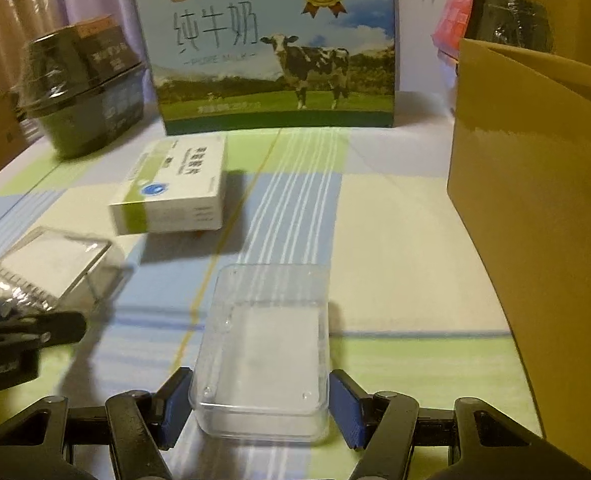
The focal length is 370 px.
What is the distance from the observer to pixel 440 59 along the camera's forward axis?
422 mm

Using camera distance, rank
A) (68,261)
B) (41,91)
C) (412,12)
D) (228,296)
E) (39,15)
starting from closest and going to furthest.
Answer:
1. (228,296)
2. (68,261)
3. (41,91)
4. (412,12)
5. (39,15)

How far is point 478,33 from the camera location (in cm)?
31.0

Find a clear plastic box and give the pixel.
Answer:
(265, 342)

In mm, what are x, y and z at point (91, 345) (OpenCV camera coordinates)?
(-120, 60, 193)

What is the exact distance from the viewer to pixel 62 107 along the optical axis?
14.39 inches

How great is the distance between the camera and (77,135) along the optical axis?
1.326ft

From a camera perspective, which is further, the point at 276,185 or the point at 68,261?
the point at 276,185

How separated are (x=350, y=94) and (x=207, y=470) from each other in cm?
37.4

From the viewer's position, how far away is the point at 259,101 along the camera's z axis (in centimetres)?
40.4

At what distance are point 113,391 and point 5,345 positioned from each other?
0.074 m

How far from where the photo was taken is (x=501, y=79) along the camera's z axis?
6.75 inches

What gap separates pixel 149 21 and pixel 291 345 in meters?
0.387

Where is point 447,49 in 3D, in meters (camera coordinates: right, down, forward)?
(0.177, -0.223, 0.371)

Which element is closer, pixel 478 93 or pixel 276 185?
pixel 478 93

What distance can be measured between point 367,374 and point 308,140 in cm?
27.8

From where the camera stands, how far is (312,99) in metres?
0.398

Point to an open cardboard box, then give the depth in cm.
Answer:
[555,190], 13.5 cm

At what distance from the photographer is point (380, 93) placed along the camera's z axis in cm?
38.6
